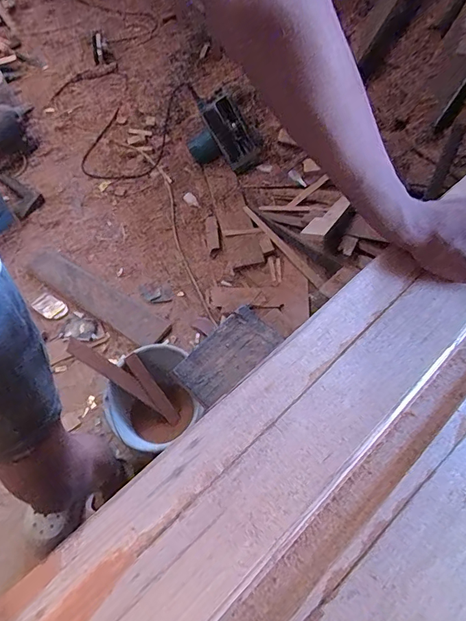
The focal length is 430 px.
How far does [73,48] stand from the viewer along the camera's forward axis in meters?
2.226

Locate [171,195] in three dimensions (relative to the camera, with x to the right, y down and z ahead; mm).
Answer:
(-237, -441, 1647)

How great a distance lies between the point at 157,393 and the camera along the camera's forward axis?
1130mm

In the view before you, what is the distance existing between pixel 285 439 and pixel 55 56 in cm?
253.8

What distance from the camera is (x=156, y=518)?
30.2 cm

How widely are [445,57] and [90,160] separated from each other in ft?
4.400

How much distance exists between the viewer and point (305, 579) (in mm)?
295

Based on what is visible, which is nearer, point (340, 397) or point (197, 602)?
point (197, 602)

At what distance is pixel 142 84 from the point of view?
2034 mm

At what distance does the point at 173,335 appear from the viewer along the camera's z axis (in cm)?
132.2

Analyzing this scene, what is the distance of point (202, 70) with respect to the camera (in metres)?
2.043

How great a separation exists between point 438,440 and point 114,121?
1972mm

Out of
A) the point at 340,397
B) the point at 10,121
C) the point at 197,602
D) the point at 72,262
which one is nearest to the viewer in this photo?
the point at 197,602

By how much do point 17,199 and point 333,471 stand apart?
5.520 ft

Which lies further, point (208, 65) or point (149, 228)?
point (208, 65)

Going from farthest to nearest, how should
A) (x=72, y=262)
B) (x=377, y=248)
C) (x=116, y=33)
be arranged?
(x=116, y=33), (x=72, y=262), (x=377, y=248)

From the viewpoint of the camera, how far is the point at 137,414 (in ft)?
3.645

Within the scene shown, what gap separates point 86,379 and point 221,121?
1.085 m

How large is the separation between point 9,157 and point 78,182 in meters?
0.314

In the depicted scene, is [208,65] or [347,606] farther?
[208,65]

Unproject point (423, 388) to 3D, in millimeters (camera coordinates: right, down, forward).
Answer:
(160, 66, 364)

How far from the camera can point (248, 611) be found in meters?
0.286

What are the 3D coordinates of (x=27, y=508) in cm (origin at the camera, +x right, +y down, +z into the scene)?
(-51.4, 49.5, 108.1)
